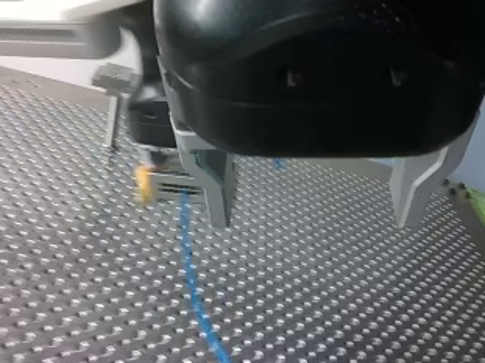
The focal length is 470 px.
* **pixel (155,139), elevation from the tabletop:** 18.5 centimeters
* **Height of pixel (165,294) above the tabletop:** 0.0 centimeters
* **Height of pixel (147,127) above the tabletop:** 19.2 centimeters
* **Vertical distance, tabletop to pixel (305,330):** 0.0 centimeters
